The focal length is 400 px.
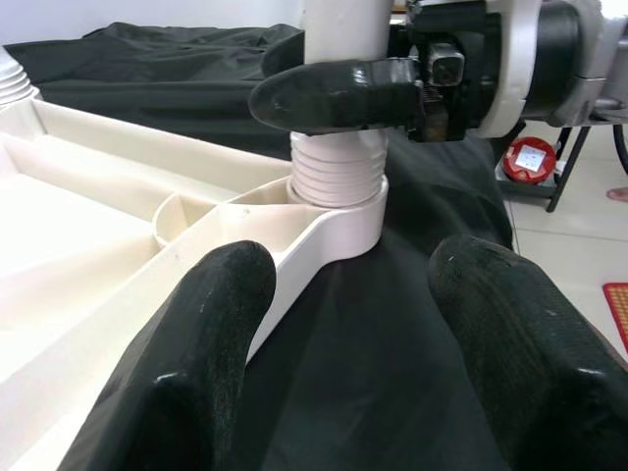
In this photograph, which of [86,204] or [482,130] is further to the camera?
[86,204]

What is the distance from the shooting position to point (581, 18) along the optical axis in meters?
0.149

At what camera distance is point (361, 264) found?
10.17 inches

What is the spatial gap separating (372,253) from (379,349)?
7.4 centimetres

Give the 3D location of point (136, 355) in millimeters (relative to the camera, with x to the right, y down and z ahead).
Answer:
(-28, 19, 60)

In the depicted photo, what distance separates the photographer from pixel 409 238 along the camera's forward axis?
0.279 metres

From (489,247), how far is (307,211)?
5.95 inches

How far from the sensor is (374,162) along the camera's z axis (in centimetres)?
21.7

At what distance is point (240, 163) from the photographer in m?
0.265

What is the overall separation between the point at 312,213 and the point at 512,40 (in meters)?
0.127

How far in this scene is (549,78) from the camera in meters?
0.155

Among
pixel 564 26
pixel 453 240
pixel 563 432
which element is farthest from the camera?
pixel 564 26

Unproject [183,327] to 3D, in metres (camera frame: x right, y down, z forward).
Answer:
(-0.021, 0.015, 0.062)

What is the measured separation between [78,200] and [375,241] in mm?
227

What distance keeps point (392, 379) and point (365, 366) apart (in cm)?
1.5

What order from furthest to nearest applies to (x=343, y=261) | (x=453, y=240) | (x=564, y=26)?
(x=343, y=261) → (x=564, y=26) → (x=453, y=240)

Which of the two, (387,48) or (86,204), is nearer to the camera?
(387,48)

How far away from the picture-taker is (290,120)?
0.162 metres

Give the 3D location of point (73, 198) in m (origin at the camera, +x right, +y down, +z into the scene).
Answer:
(-0.188, -0.027, 0.303)

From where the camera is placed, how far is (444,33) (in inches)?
5.94

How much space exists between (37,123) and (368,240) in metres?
0.314

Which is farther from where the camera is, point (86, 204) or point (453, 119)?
point (86, 204)

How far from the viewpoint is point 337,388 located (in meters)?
0.196
